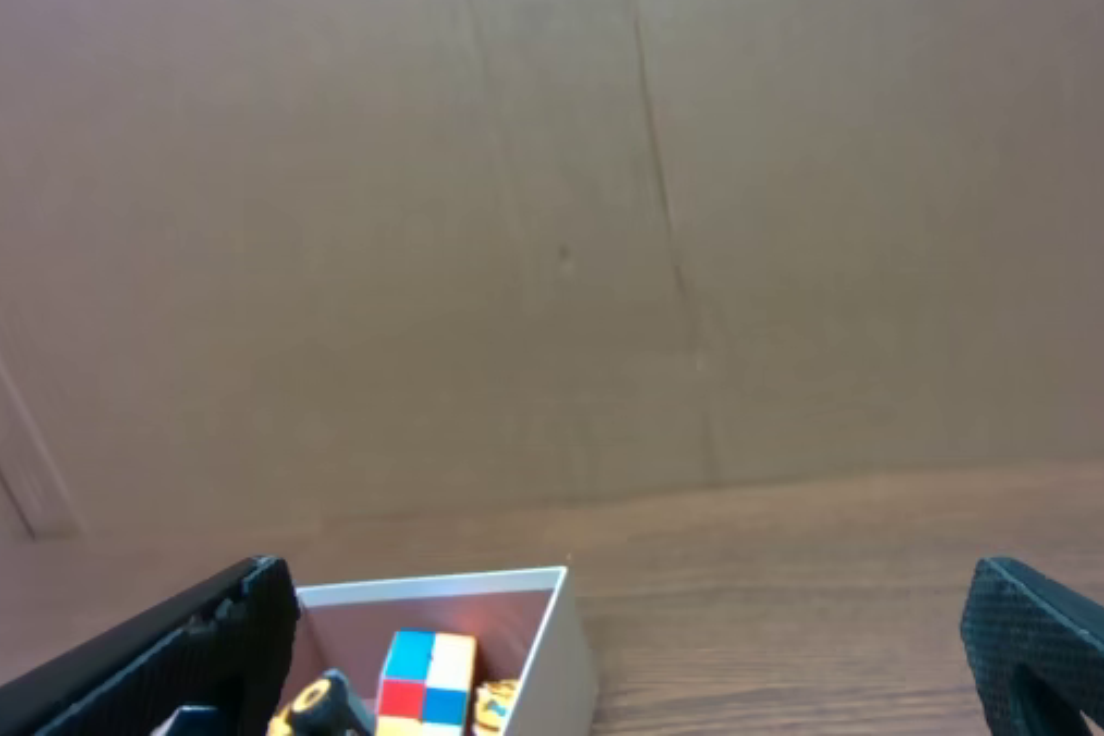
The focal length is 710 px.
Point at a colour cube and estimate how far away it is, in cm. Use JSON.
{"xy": [425, 673], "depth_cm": 41.6}
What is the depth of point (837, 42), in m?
0.53
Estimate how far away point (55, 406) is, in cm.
81.9
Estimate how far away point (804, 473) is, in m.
0.64
